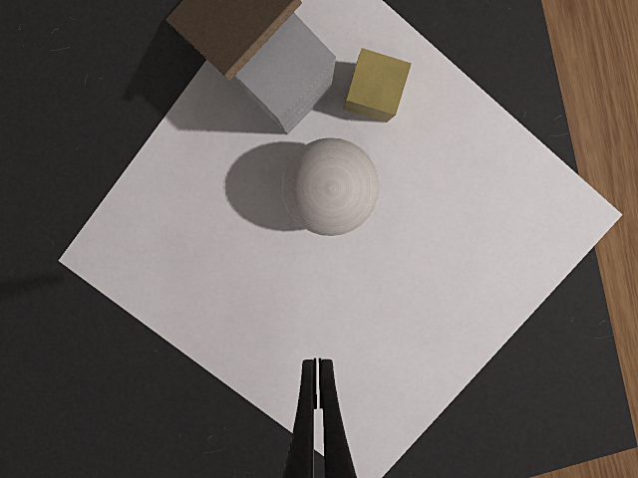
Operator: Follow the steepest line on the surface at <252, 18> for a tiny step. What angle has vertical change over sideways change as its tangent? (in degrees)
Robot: 46°.
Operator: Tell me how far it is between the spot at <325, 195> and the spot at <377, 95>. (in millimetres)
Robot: 81 millimetres.
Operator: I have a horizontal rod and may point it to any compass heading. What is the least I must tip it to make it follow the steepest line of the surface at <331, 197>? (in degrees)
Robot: 9°.
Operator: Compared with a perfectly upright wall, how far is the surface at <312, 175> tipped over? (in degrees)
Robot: 65°.
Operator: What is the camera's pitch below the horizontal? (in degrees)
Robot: 82°.
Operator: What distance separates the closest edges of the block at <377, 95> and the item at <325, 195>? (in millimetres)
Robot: 26 millimetres.
